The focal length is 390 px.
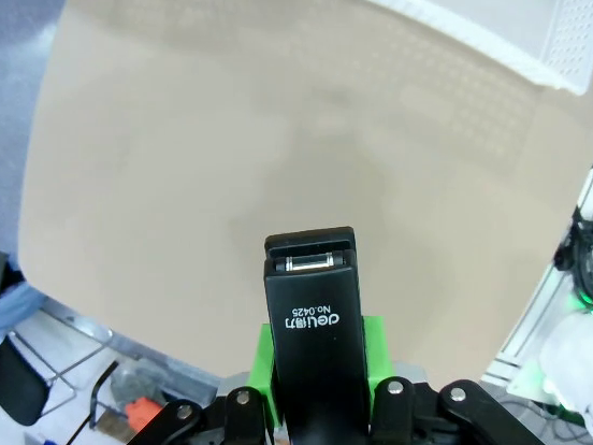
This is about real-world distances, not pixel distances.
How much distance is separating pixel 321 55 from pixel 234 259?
0.711ft

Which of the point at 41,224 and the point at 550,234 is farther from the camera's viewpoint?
the point at 41,224

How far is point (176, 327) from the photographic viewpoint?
42.2 centimetres

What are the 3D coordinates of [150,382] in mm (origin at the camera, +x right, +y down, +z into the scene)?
(-608, 666, 1461)

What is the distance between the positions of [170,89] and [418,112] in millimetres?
236

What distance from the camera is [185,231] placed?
0.389 meters

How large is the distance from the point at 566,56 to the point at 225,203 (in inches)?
14.06

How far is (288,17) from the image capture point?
0.325 meters

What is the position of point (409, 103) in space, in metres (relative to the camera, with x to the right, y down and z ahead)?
(0.104, -0.109, 0.337)

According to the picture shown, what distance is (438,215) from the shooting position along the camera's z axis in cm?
36.2

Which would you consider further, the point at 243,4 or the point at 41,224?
the point at 41,224

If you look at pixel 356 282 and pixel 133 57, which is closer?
pixel 356 282

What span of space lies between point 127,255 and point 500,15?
0.459 m

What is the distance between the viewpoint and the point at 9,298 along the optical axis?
4.099 ft

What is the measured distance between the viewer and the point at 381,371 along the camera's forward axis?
112 millimetres

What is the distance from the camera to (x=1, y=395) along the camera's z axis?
1.236 metres

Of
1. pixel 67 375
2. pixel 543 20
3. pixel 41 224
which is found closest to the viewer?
pixel 543 20

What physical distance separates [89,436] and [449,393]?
8.106 feet

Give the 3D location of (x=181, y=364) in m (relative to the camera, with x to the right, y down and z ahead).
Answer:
(-0.478, 0.590, 1.496)

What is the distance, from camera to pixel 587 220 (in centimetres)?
47.0

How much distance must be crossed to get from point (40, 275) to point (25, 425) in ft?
4.841

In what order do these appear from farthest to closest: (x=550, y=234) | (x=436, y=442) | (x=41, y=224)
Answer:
(x=41, y=224) > (x=550, y=234) > (x=436, y=442)

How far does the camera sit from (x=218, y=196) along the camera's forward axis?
0.376 meters
